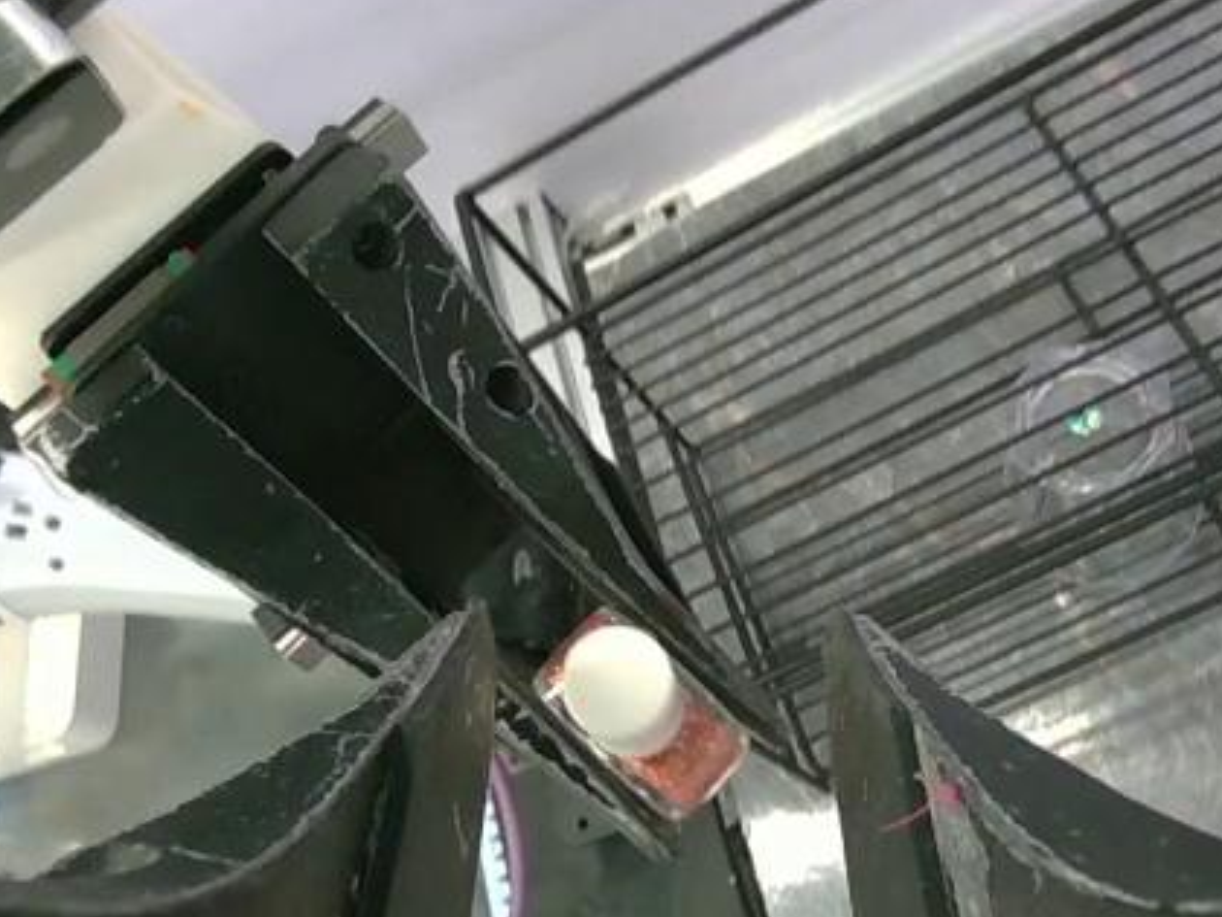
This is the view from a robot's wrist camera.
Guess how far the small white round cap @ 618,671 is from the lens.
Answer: Roughly 16.1cm.
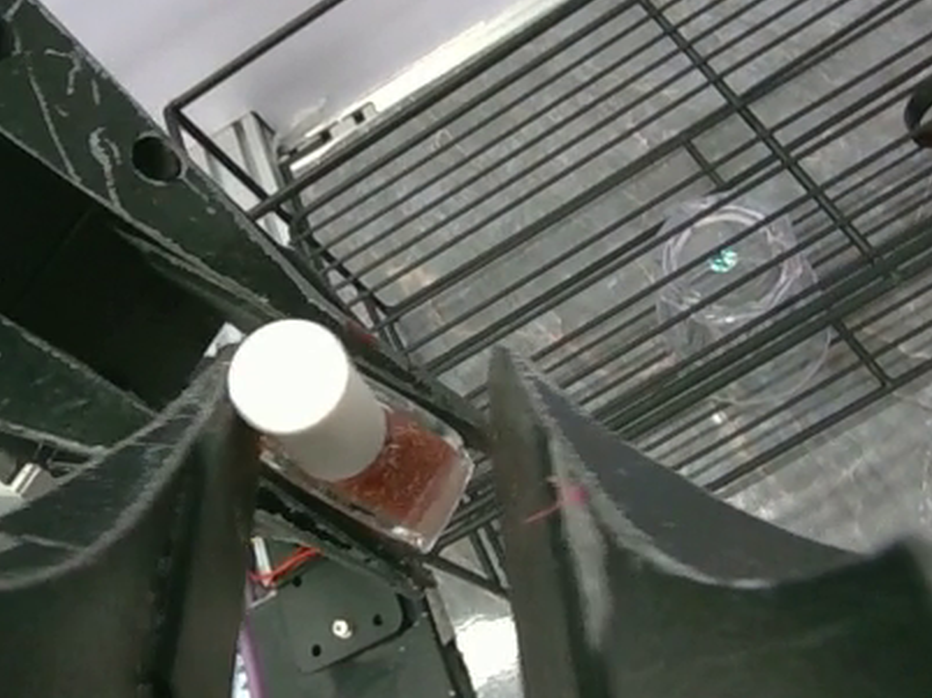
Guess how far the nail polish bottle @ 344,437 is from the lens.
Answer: Roughly 12.7cm.
